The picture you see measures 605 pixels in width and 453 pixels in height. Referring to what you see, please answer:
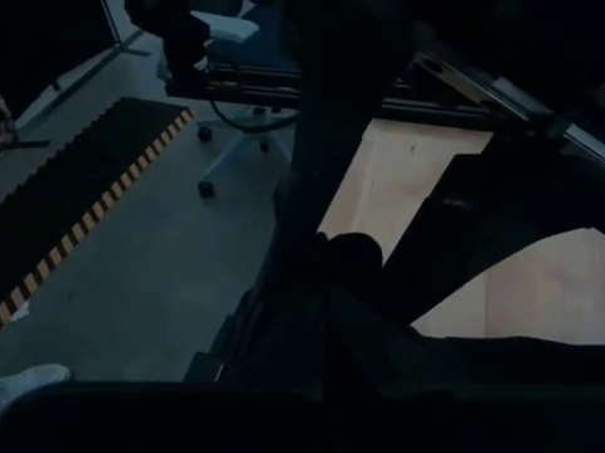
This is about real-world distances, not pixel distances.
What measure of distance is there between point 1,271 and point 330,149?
173.2 centimetres

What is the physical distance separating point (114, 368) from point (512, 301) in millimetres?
1193

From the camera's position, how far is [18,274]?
4.639ft

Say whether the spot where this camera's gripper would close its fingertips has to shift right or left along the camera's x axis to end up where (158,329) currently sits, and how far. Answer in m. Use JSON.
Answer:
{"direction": "left", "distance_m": 0.475}

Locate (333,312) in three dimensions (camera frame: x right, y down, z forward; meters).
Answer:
(0.006, 0.018, 0.087)

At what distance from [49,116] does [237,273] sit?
1527mm

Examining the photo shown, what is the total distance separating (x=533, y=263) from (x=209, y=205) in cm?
138.2

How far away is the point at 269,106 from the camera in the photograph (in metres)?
0.609

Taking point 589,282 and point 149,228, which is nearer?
point 589,282

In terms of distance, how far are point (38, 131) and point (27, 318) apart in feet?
3.786

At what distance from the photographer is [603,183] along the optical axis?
10.1 cm

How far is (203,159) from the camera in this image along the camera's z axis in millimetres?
1840

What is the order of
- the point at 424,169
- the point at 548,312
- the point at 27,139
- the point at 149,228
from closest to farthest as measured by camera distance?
1. the point at 548,312
2. the point at 424,169
3. the point at 149,228
4. the point at 27,139

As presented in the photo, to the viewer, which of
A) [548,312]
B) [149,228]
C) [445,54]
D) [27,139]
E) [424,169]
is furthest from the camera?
[27,139]

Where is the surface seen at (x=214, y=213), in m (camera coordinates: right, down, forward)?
(-0.352, -0.053, 1.623)

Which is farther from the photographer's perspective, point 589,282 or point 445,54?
point 589,282

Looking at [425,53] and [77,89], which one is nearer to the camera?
[425,53]

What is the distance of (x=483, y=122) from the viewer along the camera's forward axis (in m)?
0.549

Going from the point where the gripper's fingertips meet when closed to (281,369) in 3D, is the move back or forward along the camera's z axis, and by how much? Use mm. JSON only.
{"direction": "back", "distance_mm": 48}

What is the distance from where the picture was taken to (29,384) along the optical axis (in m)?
1.112

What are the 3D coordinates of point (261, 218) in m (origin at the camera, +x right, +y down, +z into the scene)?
(-0.162, -0.032, 1.594)

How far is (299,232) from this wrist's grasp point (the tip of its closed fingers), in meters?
0.019

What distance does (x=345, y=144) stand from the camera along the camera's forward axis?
106 millimetres

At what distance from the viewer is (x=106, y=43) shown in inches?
98.12

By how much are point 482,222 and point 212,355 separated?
0.249 m

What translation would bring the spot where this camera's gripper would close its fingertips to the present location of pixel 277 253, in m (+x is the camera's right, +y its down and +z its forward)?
(-0.012, -0.011, 0.007)

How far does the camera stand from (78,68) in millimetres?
2389
